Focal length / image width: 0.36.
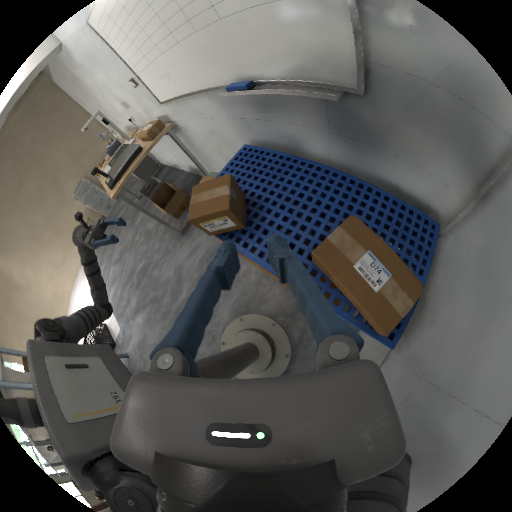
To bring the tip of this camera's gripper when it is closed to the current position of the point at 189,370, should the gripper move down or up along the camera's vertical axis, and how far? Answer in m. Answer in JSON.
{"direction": "down", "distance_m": 0.058}

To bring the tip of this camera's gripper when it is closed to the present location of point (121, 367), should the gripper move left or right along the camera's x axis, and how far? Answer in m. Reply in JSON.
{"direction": "left", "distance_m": 0.339}

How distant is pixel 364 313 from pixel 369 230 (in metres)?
0.240

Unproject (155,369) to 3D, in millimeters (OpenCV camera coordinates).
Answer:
(-46, 52, 63)

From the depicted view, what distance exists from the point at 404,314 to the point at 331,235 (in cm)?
31.8

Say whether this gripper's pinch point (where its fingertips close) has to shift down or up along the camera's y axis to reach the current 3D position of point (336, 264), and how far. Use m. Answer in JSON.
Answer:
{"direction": "down", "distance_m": 0.027}

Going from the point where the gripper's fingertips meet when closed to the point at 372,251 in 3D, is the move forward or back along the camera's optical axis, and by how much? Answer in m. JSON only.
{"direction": "forward", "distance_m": 0.268}

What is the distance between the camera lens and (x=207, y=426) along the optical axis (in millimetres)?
35

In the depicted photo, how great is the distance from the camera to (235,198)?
2.012 ft

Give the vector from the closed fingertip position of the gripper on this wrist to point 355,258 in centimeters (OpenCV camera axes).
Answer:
(28.0, 1.0, 28.0)

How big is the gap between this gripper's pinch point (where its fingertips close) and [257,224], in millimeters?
518

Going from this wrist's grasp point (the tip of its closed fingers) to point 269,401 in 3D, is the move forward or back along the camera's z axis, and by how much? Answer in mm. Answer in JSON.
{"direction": "back", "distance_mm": 135}

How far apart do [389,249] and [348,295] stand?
7.20 inches

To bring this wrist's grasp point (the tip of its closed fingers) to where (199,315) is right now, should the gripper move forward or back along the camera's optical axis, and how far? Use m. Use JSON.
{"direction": "back", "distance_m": 0.071}

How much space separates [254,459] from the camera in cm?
2.6

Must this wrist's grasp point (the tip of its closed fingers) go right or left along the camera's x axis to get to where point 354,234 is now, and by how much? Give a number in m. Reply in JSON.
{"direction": "right", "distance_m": 0.290}

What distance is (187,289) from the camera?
157.0 centimetres

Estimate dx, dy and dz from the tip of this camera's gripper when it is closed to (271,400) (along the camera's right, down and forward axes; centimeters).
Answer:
(0.7, 4.6, -13.5)

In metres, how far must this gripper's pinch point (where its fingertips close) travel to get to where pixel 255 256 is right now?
0.464

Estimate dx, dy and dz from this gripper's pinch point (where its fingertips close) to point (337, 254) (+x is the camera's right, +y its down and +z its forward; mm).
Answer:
(232, -1, 301)
